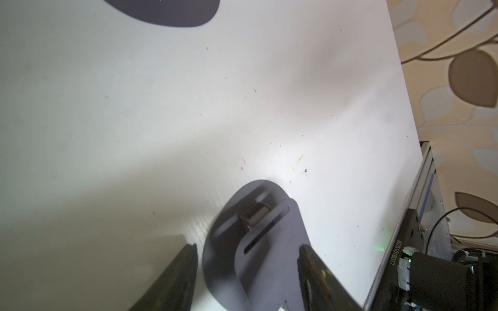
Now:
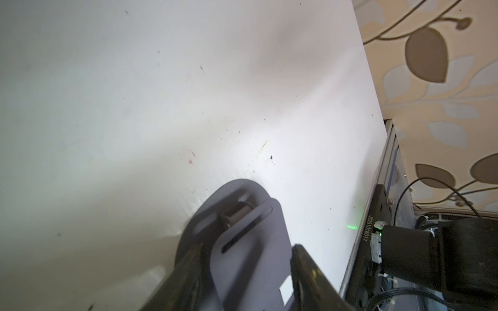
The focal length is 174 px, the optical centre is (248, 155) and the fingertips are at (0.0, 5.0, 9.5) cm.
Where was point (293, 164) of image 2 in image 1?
[324, 178]
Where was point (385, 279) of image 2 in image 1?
[412, 309]
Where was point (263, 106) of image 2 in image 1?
[302, 123]
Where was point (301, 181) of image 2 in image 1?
[330, 196]
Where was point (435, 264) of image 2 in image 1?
[472, 301]
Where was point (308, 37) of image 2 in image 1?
[346, 60]
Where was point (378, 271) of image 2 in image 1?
[405, 299]
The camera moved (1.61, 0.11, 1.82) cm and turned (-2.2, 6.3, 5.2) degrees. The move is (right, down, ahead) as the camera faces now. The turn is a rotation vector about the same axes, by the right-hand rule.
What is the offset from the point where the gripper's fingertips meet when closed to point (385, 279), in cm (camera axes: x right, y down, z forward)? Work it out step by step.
In image 1: (412, 309)
Lens distortion: small
Without the rotation = (412, 309) rotated by (2.2, -6.3, -5.2) degrees = (386, 272)
Disparity in y = 272 - 279 = -7 px, too small to triangulate
Estimated depth ≈ 24.3 cm
Right of the camera ≈ 19.2 cm
Down from the camera ≈ 16.3 cm
From the fingertips = (right, down, depth) - fingertips = (19.2, 16.3, 24.3) - (0.0, 5.0, 9.5) = (19.2, 11.3, 14.8) cm
If I closed now, would that point be between the fingertips? no
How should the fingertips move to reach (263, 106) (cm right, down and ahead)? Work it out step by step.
In image 1: (302, 123)
Lens distortion: small
Without the rotation = (302, 123) rotated by (2.2, -6.3, -5.2) degrees = (279, 113)
Disparity in x = 279 - 263 = 16 px
Pixels from centre = 279 - 248 = 31 px
Depth = (focal length × move right - pixels from centre × move ahead) / disparity = (174 × 1.61 - 31 × 1.82) / 16 = (280.14 - 56.42) / 16 = 223.72 / 16 = 14.0 cm
Right of the camera ≈ 1.2 cm
Down from the camera ≈ -3.7 cm
From the fingertips = (right, down, depth) - fingertips = (1.2, -3.7, 14.0) - (0.0, 5.0, 9.5) = (1.2, -8.7, 4.5) cm
If I closed now, would that point be between the fingertips? no
